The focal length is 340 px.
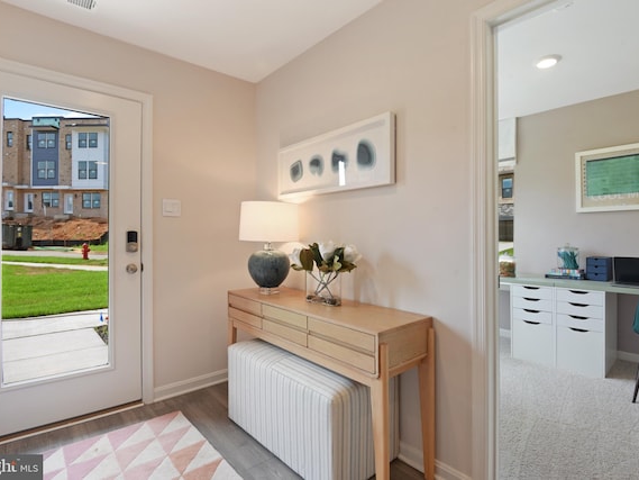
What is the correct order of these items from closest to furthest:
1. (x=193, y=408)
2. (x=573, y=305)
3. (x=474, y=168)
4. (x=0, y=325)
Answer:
1. (x=474, y=168)
2. (x=0, y=325)
3. (x=193, y=408)
4. (x=573, y=305)

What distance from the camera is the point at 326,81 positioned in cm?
222

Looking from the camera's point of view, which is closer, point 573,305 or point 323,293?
point 323,293

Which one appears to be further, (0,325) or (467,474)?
(0,325)

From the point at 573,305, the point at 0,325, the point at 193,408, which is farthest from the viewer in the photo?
the point at 573,305

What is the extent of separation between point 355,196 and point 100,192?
163 cm

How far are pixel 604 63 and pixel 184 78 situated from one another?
3117 millimetres

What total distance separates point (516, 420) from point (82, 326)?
278cm

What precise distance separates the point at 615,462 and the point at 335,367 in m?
1.51

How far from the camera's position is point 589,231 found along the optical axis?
3.17 m

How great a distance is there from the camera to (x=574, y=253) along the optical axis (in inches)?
124

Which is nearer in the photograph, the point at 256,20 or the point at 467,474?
the point at 467,474

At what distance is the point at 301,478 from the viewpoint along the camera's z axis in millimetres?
1595

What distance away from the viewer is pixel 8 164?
1.94m

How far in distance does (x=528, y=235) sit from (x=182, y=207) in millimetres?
3389

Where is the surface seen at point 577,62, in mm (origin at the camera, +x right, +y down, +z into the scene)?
(1910, -1311, 2490)

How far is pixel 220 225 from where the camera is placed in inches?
106

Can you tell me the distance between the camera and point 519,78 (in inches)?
109

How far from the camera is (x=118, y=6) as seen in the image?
192cm

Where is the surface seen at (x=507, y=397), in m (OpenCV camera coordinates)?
(1.34, 1.12, 2.41)

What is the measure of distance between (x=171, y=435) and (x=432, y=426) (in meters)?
1.43

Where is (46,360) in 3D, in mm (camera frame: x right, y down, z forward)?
(-1620, 714, 2051)

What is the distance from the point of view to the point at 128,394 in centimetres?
229
